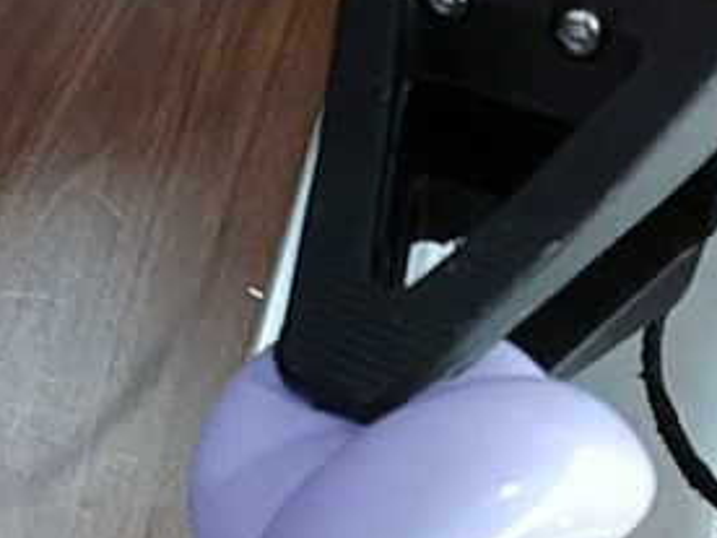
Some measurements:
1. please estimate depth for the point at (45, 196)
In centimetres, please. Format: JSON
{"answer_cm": 27.9}
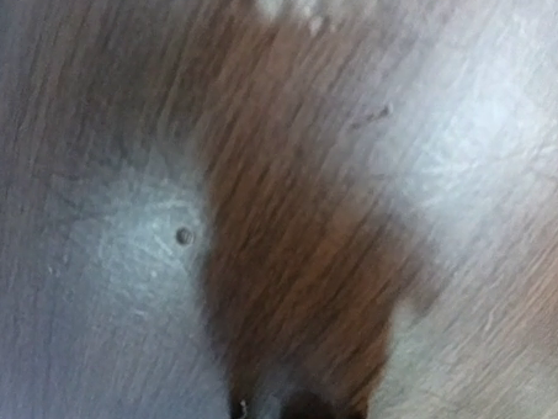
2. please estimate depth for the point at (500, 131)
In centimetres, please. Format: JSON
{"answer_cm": 6.3}
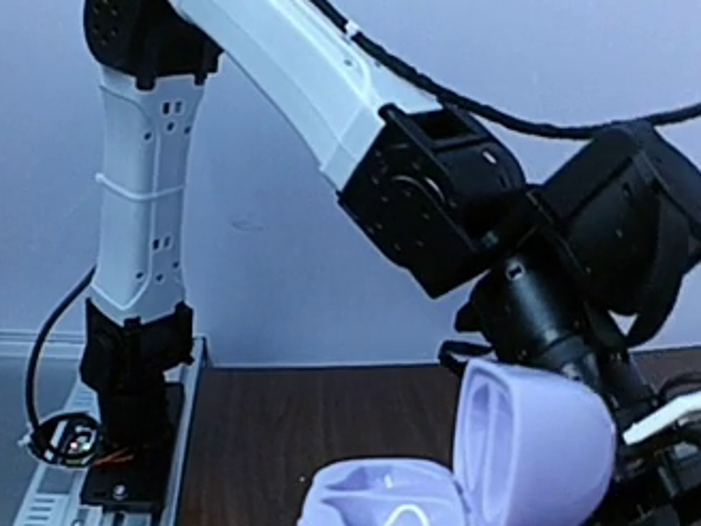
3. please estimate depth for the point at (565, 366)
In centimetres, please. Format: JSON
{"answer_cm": 29.9}
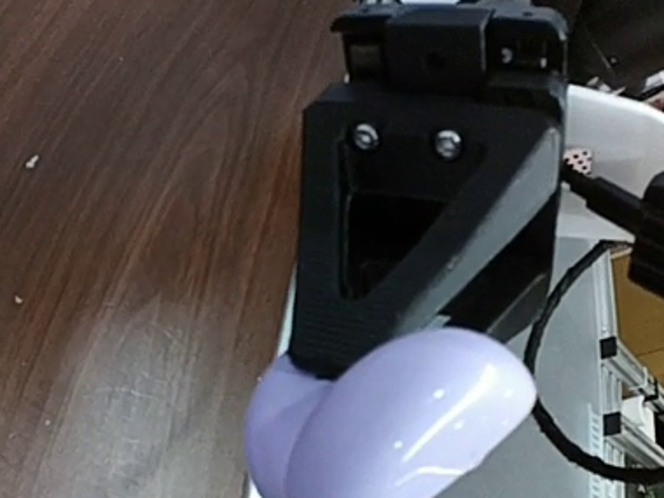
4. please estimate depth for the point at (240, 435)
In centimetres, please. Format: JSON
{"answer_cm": 32.3}
